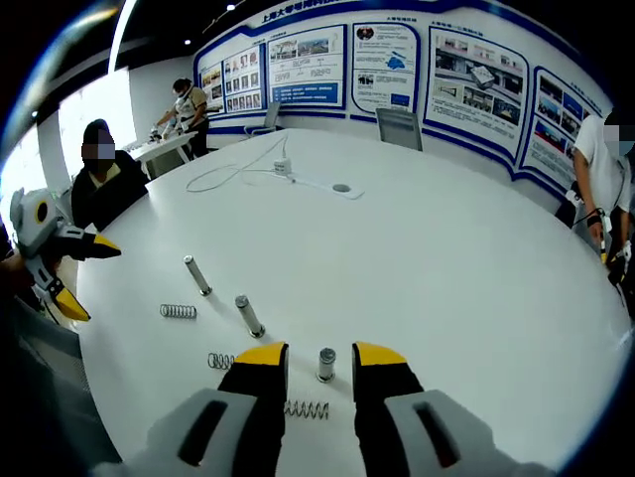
Which sits in front relative to the camera, the point at (494, 201) or the end pin at (326, 364)?

end pin at (326, 364)

How far does the point at (332, 160) sit from the end pin at (326, 364) (millimetres)? Digits only.

598

the point at (143, 207) vs the point at (306, 140), which is further away

point at (306, 140)

Judging from the image, how far is the point at (391, 331) from the point at (424, 103) (millimetres)? Digits only.

2062

Which is at less depth: the point at (424, 103) or the point at (181, 115)?

point at (424, 103)

Ranking the point at (391, 331) and the point at (332, 160) by distance from the camera, which comes out farther?

point at (332, 160)

Tell me how far it is between the point at (494, 201) and the point at (143, 207). In millimetres, please. Digits only.

1052

